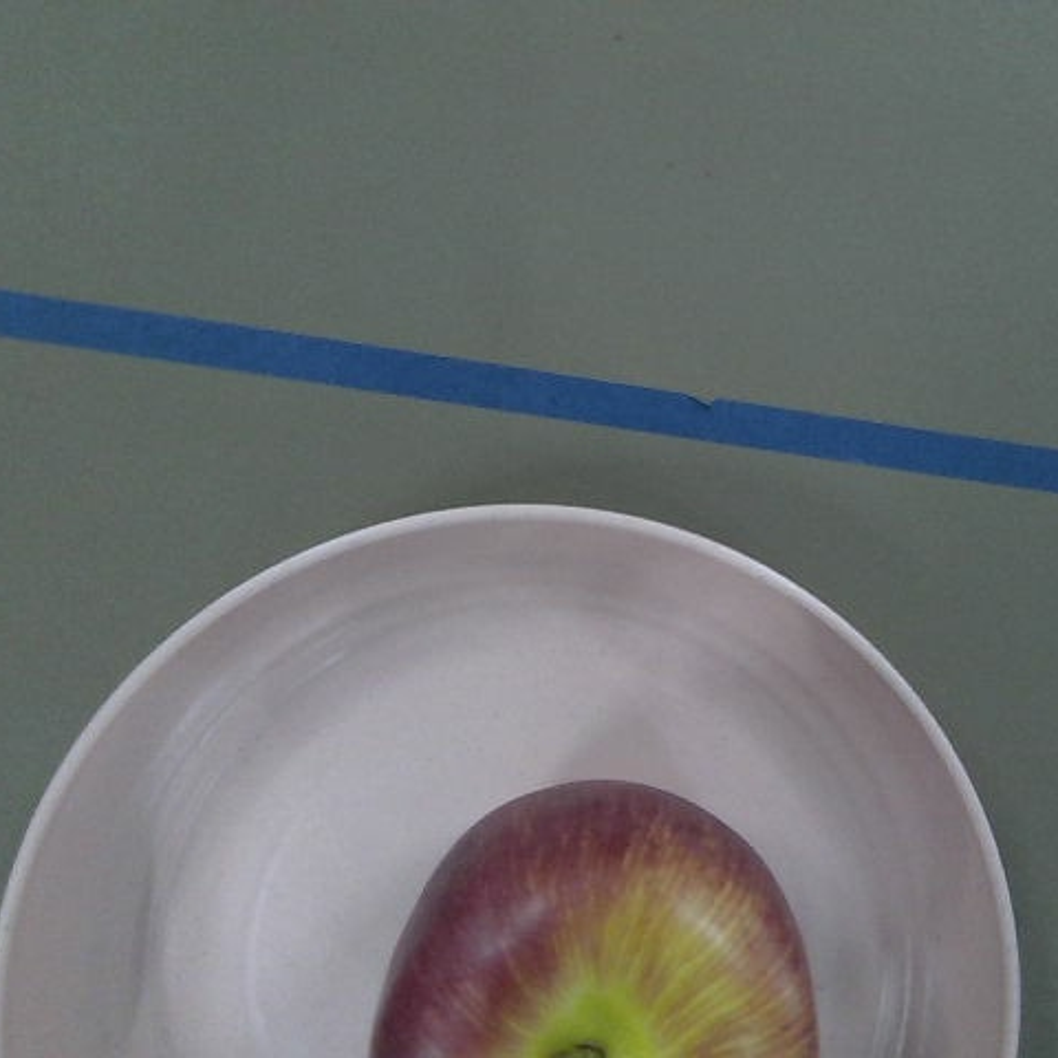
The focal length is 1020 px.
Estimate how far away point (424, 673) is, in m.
0.22
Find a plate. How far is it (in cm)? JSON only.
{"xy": [373, 730], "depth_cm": 21.8}
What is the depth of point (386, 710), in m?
0.22
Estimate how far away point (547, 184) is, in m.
0.23
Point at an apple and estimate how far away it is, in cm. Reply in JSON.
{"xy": [600, 940], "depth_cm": 16.7}
